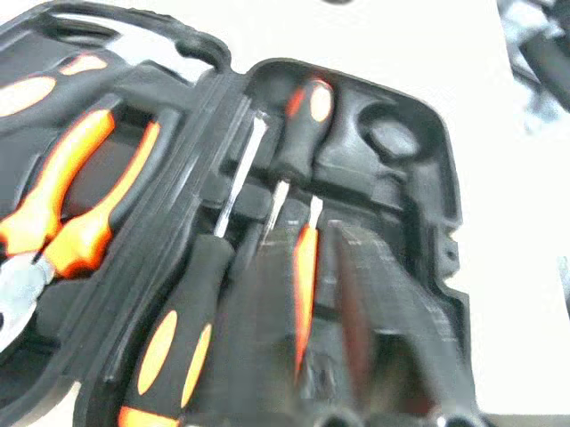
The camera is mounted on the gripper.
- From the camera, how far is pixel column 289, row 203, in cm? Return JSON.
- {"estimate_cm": 17.6}
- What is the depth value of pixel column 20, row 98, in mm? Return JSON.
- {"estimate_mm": 169}
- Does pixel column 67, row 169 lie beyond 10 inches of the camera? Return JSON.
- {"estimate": false}
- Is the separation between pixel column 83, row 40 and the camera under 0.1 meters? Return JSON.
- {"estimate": false}
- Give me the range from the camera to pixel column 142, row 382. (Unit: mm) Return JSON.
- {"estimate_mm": 118}
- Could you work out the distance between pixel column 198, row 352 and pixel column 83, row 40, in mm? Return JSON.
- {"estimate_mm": 204}
